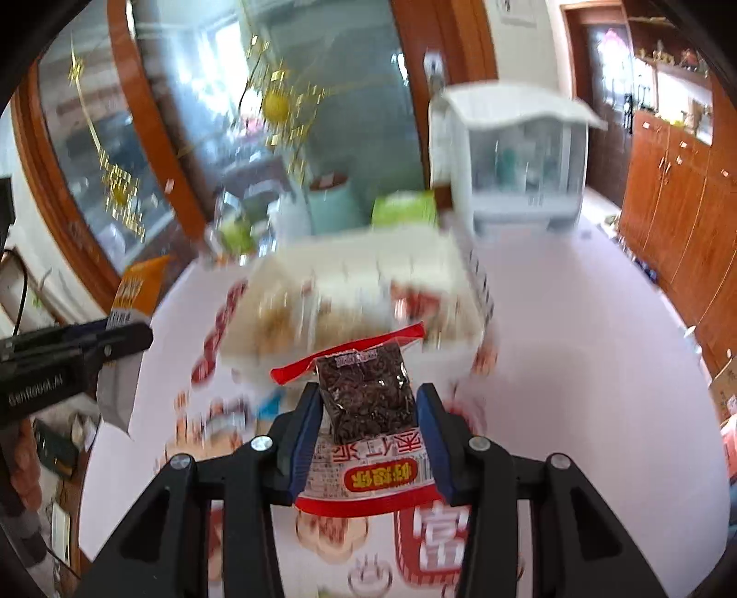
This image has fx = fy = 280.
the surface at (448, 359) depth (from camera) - 29 centimeters
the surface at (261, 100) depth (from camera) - 45 centimeters
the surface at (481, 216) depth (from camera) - 45 centimeters
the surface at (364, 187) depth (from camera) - 63 centimeters
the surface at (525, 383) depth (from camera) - 29 centimeters
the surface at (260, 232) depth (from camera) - 61 centimeters
